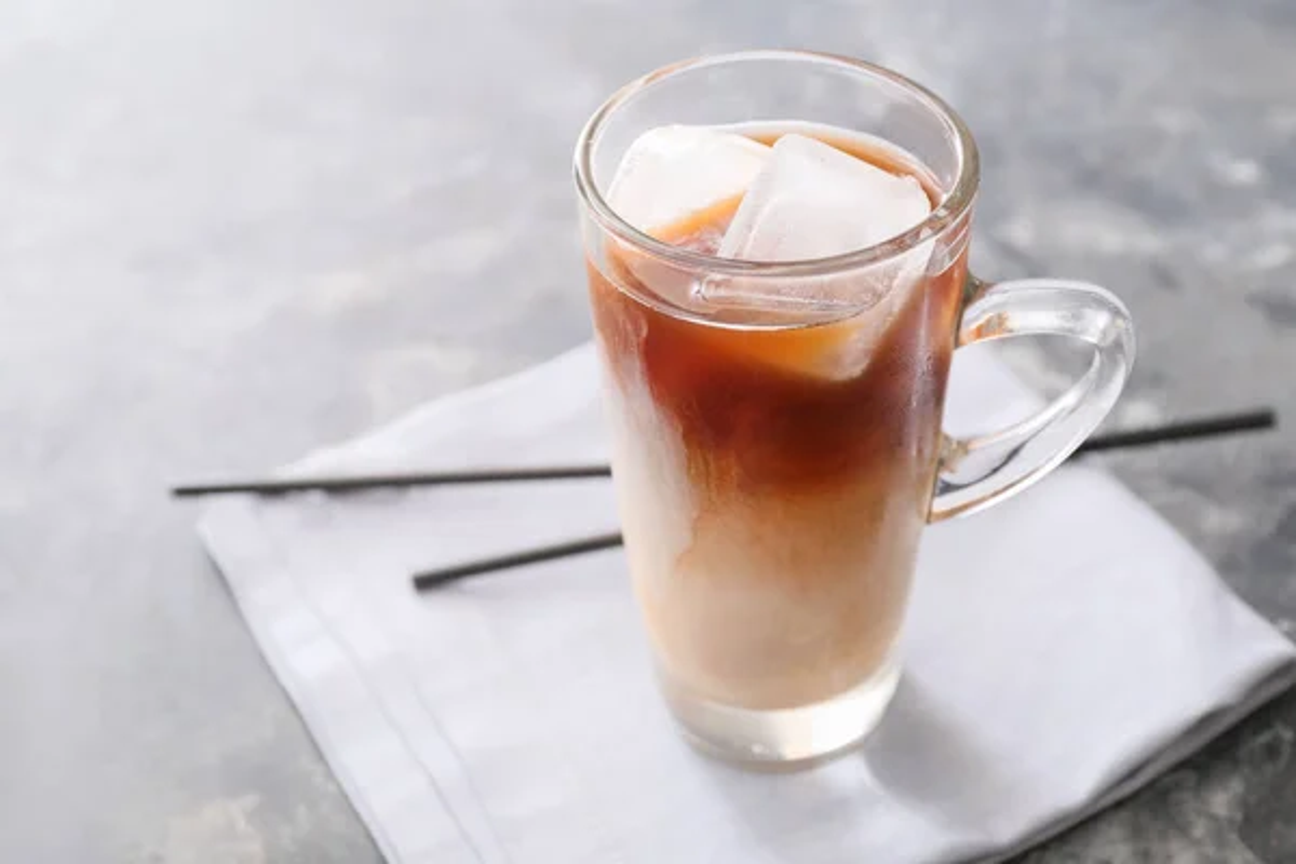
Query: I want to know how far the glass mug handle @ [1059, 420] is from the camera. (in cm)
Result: approx. 48.0 cm
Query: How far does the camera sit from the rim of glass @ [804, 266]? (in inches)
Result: approx. 16.2 in
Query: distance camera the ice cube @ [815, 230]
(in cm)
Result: approx. 42.9 cm
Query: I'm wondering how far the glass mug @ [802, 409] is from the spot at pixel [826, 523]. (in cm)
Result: approx. 3.5 cm
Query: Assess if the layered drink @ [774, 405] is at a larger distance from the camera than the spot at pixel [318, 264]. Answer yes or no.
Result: no
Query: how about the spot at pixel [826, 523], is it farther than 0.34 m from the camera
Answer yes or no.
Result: yes
